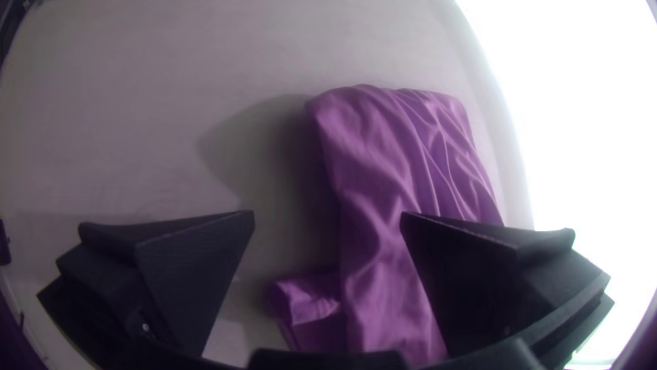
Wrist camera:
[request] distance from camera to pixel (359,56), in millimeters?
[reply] Estimated at 202 mm.
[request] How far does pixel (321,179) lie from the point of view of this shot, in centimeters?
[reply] Maybe 16.5 cm.
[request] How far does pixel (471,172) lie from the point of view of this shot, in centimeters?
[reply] It's 17.4 cm away.
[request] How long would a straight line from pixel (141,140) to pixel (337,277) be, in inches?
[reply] Approximately 6.3 in.
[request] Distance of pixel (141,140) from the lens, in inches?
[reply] 4.7 in, roughly.
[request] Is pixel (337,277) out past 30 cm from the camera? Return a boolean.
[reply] false
